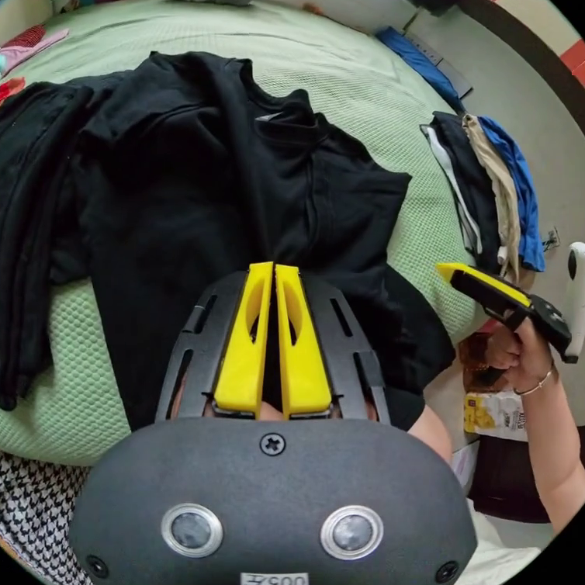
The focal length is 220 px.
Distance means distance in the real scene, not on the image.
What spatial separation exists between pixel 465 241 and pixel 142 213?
0.526m

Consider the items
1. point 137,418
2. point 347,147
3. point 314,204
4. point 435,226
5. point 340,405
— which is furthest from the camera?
point 435,226

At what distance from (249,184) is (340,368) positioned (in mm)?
188

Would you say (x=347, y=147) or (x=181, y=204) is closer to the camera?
(x=181, y=204)

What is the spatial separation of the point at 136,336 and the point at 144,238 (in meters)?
0.087

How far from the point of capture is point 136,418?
0.150m

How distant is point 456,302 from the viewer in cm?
32.3

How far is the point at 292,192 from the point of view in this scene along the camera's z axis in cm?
22.0

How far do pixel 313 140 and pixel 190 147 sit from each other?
160mm

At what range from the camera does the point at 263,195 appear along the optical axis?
8.02 inches

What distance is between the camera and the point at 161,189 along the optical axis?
171 mm

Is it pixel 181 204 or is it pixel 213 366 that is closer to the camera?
pixel 213 366

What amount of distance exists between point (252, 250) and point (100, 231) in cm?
14.8

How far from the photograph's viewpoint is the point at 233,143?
185 millimetres

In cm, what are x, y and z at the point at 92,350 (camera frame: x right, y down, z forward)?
(-17.9, 5.7, 14.1)

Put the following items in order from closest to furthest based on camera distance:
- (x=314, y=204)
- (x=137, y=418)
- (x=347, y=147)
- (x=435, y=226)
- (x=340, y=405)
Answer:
1. (x=340, y=405)
2. (x=137, y=418)
3. (x=314, y=204)
4. (x=347, y=147)
5. (x=435, y=226)

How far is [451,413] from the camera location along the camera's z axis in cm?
108.1

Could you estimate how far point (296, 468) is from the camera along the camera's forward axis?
45 millimetres

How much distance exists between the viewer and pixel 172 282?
0.561 ft

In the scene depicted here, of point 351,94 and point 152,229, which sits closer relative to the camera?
point 152,229

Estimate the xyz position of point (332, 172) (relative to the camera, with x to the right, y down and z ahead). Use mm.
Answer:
(53, -151, 250)

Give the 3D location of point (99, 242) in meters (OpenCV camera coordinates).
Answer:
(-0.175, -0.043, 0.145)

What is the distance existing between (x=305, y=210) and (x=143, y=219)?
16.5cm
